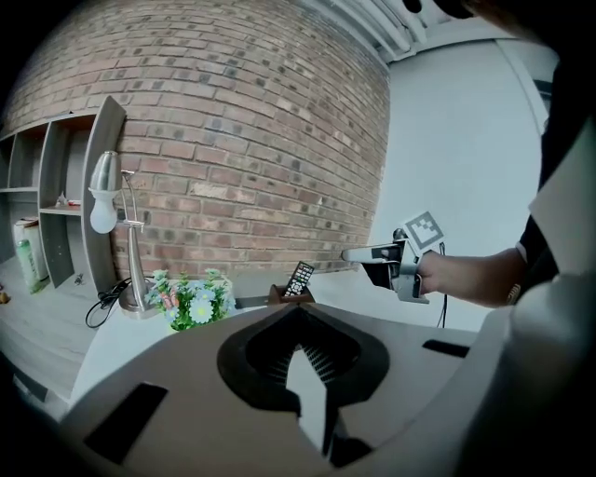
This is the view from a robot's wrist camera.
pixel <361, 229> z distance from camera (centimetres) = 91.0
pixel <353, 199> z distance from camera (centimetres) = 79.3
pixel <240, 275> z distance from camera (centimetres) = 52.2
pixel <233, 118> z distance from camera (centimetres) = 39.2
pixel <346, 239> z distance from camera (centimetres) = 85.6
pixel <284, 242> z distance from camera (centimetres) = 63.7
